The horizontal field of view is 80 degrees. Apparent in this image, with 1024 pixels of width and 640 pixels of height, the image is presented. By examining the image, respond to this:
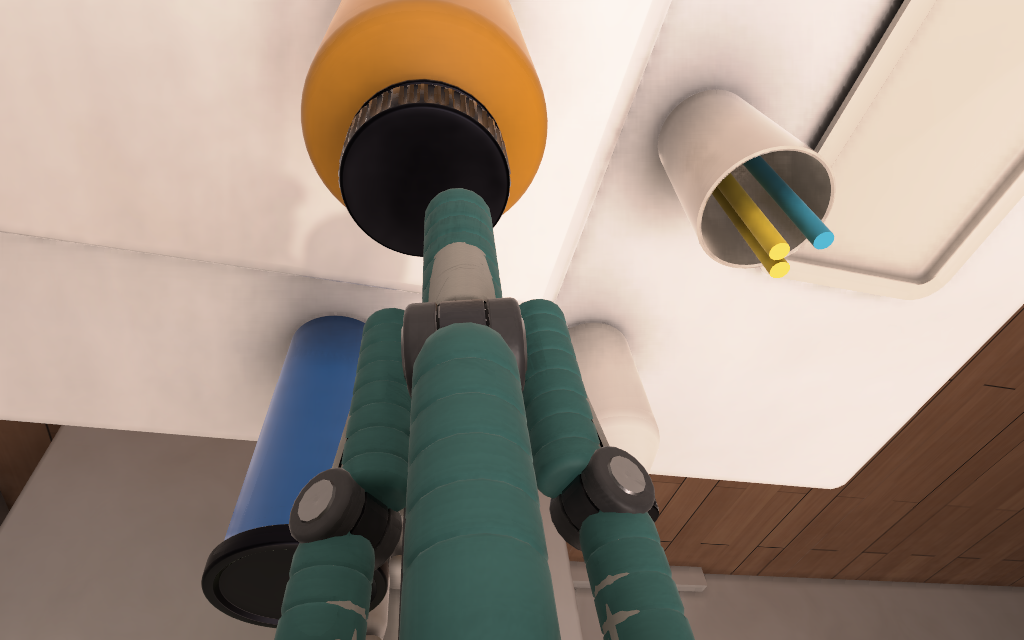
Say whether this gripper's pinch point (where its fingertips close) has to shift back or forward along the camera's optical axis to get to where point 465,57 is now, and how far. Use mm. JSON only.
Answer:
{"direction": "forward", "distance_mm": 30}

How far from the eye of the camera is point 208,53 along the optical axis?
9.91 inches

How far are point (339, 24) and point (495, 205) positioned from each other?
66 mm

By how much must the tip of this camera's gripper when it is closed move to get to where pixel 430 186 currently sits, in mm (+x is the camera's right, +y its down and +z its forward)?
(-11, -35, 25)

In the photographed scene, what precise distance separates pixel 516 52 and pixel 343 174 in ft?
0.197

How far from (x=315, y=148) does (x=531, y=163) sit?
0.211 feet

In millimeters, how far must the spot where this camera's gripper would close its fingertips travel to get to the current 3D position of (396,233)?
47

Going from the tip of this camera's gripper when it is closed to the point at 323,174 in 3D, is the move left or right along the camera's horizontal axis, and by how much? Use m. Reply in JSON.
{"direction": "left", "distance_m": 0.047}

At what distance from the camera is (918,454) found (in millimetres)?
2165

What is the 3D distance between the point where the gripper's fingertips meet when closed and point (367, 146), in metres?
0.053

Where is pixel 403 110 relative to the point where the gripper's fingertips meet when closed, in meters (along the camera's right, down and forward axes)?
(-0.016, -0.051, 0.012)

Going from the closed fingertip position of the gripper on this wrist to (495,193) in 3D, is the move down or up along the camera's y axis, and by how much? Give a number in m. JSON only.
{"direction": "up", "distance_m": 0.034}

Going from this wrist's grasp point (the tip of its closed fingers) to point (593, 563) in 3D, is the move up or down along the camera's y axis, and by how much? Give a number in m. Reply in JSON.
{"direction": "down", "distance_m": 0.040}

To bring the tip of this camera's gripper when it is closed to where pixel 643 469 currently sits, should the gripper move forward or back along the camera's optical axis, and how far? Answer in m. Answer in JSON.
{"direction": "back", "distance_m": 0.018}

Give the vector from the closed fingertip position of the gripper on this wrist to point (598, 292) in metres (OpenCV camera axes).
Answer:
(0.065, -0.018, 0.253)

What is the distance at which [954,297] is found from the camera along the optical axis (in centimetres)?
41.9

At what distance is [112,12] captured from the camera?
0.239 meters

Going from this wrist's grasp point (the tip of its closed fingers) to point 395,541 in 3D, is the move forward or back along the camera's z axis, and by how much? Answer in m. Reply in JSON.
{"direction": "back", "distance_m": 0.022}

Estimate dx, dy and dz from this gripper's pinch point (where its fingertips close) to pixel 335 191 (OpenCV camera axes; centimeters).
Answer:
(-4.4, -4.0, 5.6)

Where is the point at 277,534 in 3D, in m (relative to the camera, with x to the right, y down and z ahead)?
(-0.097, 0.089, 0.251)
